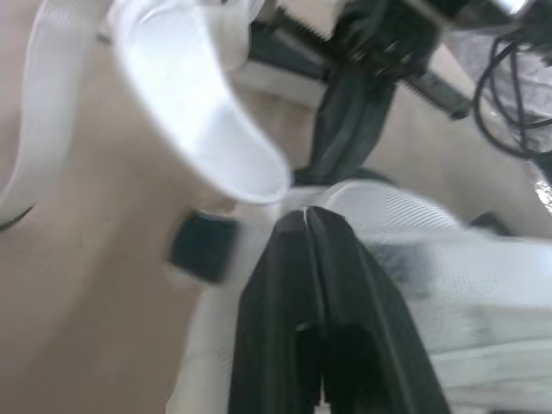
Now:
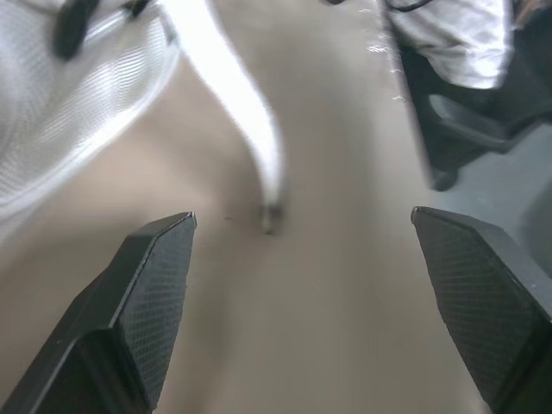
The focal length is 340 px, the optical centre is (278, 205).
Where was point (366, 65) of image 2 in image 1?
[509, 179]
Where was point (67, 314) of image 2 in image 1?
on the gripper
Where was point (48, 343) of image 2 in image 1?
on the gripper
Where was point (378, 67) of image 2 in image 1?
[519, 178]
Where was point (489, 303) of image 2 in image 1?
on the gripper
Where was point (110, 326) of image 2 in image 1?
on the gripper
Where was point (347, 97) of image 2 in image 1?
[514, 221]
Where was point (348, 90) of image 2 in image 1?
[510, 213]
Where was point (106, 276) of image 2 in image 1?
on the gripper
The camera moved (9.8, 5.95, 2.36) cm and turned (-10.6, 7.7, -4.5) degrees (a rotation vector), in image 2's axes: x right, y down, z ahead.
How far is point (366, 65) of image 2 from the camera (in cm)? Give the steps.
Same point in image 1: (509, 179)
Lens distortion: small
Without the rotation = (509, 179) rotated by (10.6, -7.7, 4.5) degrees = (456, 134)
Disparity in x = 456 − 366 = 90 px
Pixels from centre = 456 − 278 = 178 px
Depth = (focal length × move right − pixels from centre × move ahead) ÷ disparity = (340 × 9.8 − 178 × 2.36) ÷ 90 = (3332 − 420.08) ÷ 90 = 2911.92 ÷ 90 = 32.4 cm
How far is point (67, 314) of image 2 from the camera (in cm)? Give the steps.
Same point in image 1: it moves with the camera, so can't triangulate
Depth ≈ 5.9 cm
